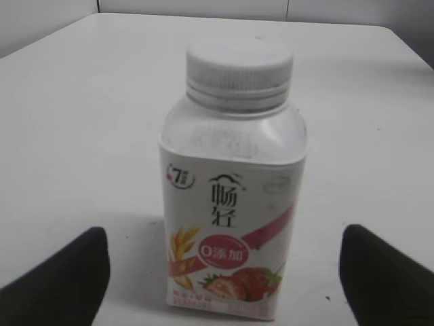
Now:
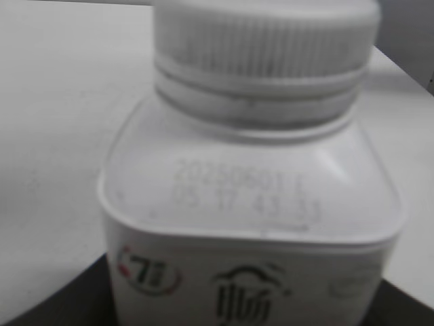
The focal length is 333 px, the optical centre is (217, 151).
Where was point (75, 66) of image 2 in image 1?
[167, 65]
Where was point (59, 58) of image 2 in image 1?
[154, 59]
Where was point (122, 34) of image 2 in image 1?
[197, 43]
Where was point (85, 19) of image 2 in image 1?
[167, 30]
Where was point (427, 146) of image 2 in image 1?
out of view
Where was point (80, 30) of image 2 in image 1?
[165, 39]
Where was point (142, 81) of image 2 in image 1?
hidden
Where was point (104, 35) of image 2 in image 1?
[183, 43]
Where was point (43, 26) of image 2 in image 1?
[136, 35]
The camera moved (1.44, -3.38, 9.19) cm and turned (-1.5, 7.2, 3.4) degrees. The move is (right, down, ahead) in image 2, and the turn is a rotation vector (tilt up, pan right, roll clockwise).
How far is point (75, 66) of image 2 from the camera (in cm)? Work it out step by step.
Same point in image 1: (167, 65)
Lens distortion: small
Without the rotation = (167, 65) rotated by (1.5, -7.2, -3.4) degrees = (117, 58)
Disparity in x = 117 - 75 = 42 px
Pixels from centre = 117 - 217 = -100 px
Depth = (focal length · move right - pixels from centre · move ahead) / disparity = (333 · 1.44 - (-100) · 9.19) / 42 = (479.52 - (-919)) / 42 = 1398.52 / 42 = 33.3 cm
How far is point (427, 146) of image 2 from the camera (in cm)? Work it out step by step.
Same point in image 1: out of view, so can't triangulate
Depth ≈ 24.9 cm
